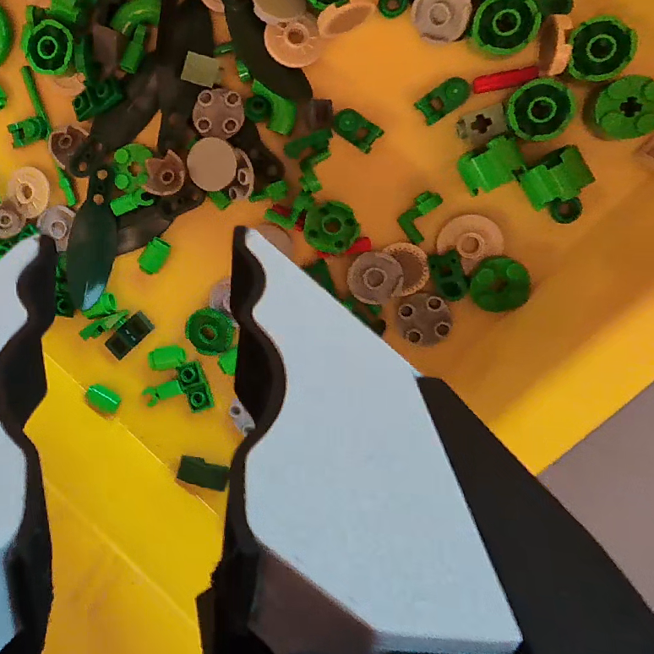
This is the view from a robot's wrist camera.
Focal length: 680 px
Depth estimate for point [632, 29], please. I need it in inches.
7.7 inches

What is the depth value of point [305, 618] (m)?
0.070 meters

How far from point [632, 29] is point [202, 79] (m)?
0.110 meters

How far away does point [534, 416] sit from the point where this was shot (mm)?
173 millimeters

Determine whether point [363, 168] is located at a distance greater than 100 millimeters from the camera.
yes

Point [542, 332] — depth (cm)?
19.1 centimeters

